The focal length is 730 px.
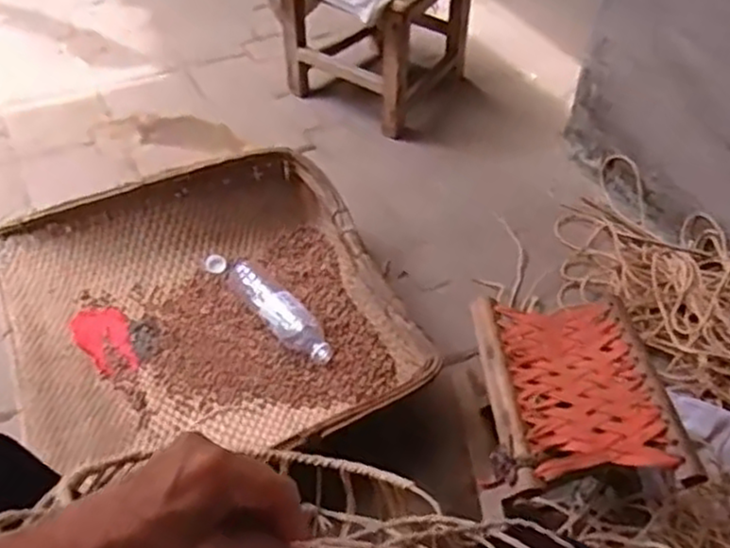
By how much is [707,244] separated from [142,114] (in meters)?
1.22

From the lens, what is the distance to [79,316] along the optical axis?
119.4 cm

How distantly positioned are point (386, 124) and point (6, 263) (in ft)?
2.57

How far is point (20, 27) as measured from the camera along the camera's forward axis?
189.8cm

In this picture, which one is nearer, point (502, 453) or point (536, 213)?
point (502, 453)

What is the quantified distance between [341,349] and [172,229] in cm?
37.9

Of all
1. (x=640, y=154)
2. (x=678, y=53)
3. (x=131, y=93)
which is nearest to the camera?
(x=678, y=53)

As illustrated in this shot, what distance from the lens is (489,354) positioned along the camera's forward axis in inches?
36.61

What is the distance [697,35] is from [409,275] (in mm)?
619

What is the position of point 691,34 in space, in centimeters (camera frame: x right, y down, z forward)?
(53.7, -39.3, 117.2)

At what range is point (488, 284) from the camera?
1.28 metres

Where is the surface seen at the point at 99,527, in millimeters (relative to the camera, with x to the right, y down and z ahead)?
(-111, 107, 311)

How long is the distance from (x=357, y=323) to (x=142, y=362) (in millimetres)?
336

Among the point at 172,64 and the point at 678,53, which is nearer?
the point at 678,53

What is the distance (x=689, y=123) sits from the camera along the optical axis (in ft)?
4.08

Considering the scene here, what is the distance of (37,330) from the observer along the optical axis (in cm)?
116.1

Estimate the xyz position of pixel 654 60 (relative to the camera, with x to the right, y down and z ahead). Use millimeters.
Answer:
(511, -375, 1261)

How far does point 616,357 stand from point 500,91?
1.06 m

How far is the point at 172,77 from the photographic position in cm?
179.9

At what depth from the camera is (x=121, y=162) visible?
156.8 centimetres

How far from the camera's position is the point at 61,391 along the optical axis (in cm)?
107.1

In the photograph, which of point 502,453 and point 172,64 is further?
point 172,64

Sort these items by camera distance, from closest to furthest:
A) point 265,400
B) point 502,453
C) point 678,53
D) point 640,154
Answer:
point 502,453, point 265,400, point 678,53, point 640,154
